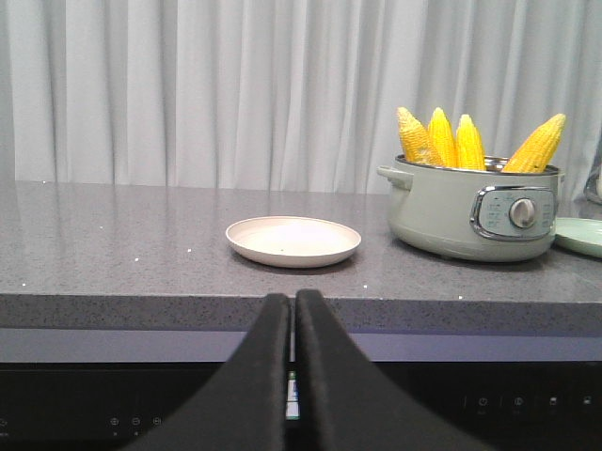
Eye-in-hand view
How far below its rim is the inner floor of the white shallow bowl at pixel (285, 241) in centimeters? 2.1
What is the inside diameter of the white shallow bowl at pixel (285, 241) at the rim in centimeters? 18.4
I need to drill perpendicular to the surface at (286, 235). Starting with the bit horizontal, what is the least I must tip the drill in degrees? 82
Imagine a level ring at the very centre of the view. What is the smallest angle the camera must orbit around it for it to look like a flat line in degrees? 16
